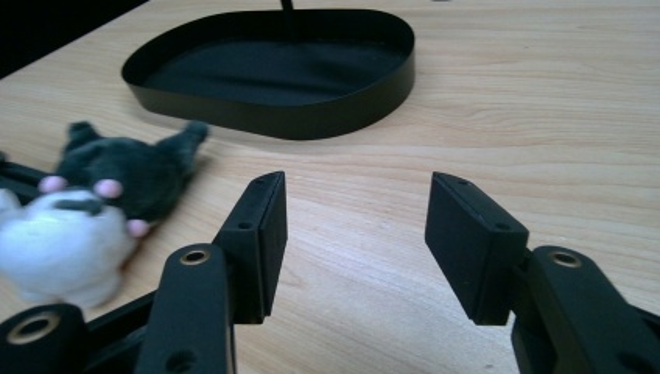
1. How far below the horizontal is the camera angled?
roughly 45°
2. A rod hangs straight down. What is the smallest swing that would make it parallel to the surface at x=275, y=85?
roughly 90°
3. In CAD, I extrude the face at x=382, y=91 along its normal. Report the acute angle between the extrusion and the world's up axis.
roughly 89°
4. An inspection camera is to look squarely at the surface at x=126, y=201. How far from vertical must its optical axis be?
roughly 82°
